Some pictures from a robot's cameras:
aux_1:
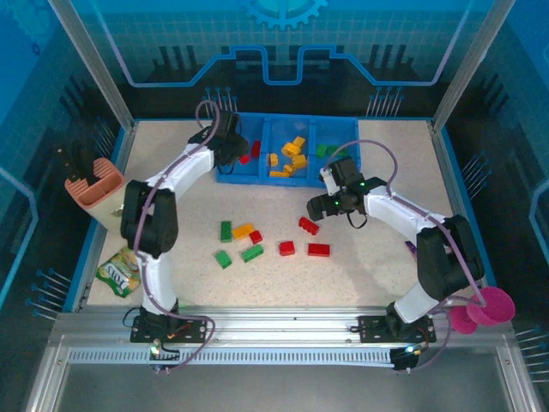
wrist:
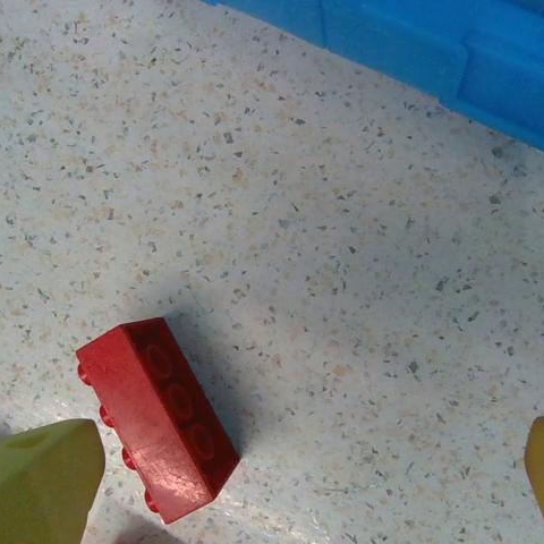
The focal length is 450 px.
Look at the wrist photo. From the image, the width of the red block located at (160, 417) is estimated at 3 cm.
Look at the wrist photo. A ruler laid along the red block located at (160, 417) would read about 6 cm.
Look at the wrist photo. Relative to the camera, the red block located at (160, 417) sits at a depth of 14 cm.
